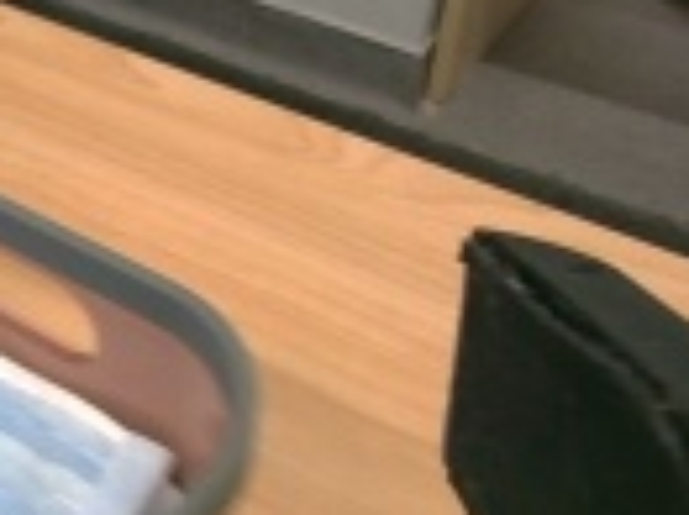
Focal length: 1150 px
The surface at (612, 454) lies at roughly 3 inches from the camera.
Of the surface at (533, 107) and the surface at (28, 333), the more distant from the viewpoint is the surface at (533, 107).
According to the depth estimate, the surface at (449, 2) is 57 inches from the camera.
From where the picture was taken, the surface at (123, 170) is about 16 inches away.
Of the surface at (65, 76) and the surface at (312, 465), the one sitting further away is the surface at (65, 76).
